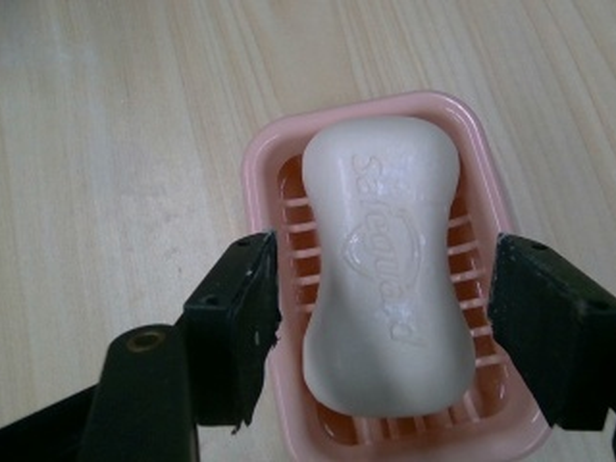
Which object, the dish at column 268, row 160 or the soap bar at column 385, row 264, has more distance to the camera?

The dish

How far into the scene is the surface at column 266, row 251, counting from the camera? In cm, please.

Approximately 9 cm

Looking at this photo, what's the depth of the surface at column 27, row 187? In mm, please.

Approximately 192 mm

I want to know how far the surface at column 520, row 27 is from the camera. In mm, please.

Approximately 180 mm

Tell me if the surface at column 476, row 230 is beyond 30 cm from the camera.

No

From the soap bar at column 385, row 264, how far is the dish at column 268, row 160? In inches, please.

Approximately 2 in

